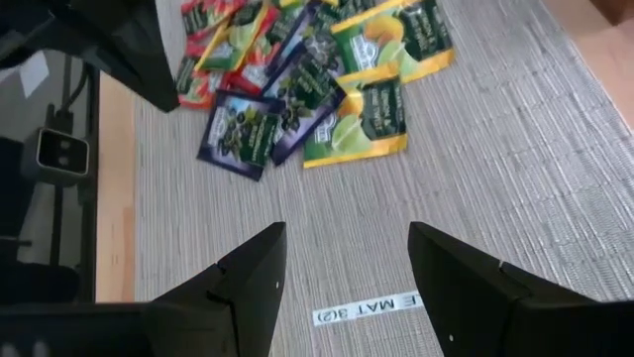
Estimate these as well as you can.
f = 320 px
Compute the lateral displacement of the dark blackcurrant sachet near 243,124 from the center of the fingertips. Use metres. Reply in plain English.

The side offset from the fingertips to the dark blackcurrant sachet near 243,124 works out to 0.07 metres to the left.

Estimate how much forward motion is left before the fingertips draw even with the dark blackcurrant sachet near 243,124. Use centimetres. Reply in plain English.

Looking down the gripper's axis, the fingertips are behind the dark blackcurrant sachet near 243,124 by 16 centimetres.

